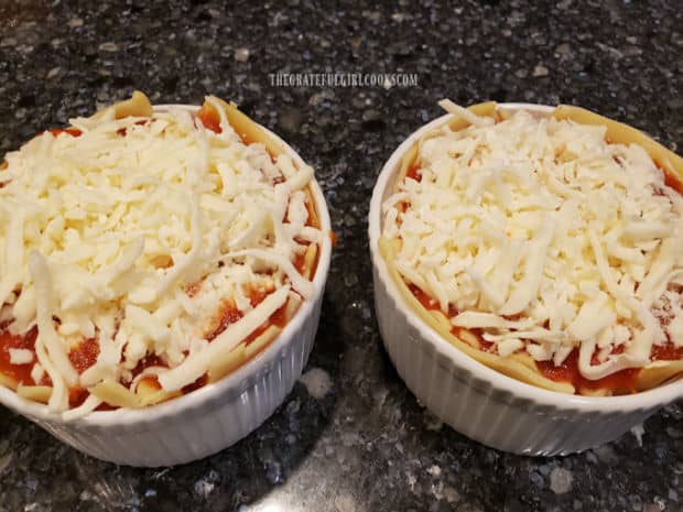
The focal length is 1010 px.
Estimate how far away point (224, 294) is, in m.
0.32
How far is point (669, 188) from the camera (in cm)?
35.1
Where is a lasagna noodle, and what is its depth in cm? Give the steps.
Position in the image: (443, 328)
Opposite edges: (379, 247), (573, 392)
Apparent span = sqrt((573 - 379)**2 + (392 - 247)**2) = 242 px
Actual span ~ 7.5 cm
Distance from the camera = focal length * actual span / apparent span = 1010 * 7.5 / 242 = 31.3 cm
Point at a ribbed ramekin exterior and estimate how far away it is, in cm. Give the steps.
Position in the image: (481, 384)
Opposite edges: (369, 236), (581, 450)
Apparent span = sqrt((581 - 369)**2 + (450 - 236)**2) = 301 px
Actual span ~ 9.9 cm
Distance from the camera = focal length * actual span / apparent span = 1010 * 9.9 / 301 = 33.2 cm
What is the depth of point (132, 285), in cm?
31.2
